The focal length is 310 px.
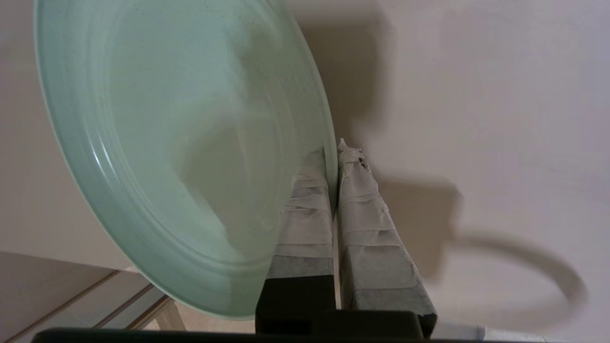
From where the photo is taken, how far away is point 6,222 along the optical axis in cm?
36.1

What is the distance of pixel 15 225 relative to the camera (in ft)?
1.166

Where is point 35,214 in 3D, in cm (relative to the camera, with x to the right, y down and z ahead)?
(-28.9, 4.3, 31.9)

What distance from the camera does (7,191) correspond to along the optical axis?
1.051 ft

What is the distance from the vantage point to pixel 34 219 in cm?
32.4

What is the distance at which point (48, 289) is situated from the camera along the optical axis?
1.435 m

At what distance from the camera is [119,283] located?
5.691ft

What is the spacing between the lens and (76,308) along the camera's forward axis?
1607mm

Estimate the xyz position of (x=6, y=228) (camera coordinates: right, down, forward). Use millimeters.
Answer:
(-372, 67, 372)

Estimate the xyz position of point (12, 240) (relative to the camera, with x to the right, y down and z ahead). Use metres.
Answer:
(-0.375, 0.085, 0.382)

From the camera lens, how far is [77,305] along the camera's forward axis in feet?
5.272

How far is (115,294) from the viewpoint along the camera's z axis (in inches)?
67.52
